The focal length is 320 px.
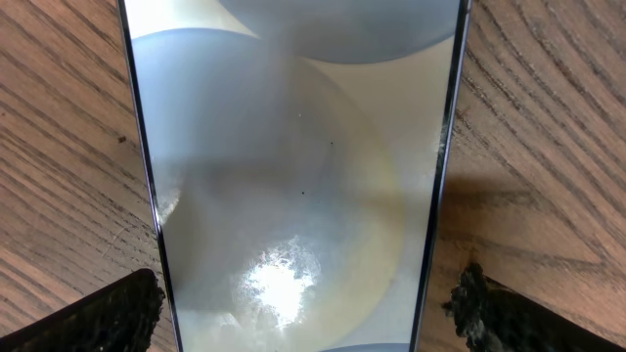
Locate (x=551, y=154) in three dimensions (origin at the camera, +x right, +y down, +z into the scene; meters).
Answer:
(0.062, -0.006, 0.082)

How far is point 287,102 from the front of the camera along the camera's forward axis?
0.074 metres

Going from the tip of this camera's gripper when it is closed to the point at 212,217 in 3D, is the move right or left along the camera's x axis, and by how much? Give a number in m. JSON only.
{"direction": "left", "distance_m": 0.026}

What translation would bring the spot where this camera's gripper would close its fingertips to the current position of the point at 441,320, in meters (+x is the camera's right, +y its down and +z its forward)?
(0.042, 0.012, 0.006)

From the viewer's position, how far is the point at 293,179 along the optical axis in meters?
0.080

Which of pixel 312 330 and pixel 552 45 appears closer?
pixel 552 45

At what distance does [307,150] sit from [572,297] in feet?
0.304

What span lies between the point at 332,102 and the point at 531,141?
0.053 meters

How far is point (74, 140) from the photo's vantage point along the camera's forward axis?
9.0cm

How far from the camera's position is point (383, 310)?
90 millimetres

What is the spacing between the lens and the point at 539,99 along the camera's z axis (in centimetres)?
7.8

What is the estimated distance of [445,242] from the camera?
9.2 centimetres

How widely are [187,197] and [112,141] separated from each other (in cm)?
2.9

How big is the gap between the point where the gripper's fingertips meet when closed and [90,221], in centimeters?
7.2

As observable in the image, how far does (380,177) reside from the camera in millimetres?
80

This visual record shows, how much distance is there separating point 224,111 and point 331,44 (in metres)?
0.029

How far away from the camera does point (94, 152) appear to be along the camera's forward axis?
0.299 ft

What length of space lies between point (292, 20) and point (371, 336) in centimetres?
8.9

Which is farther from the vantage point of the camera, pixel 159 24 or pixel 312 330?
pixel 312 330

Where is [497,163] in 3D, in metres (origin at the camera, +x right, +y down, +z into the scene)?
(0.049, -0.003, 0.084)

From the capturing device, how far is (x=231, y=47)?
0.071 metres

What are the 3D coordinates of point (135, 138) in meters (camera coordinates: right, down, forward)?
(-0.050, -0.011, 0.089)

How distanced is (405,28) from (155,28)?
0.055 meters

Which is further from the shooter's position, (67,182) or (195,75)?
(67,182)
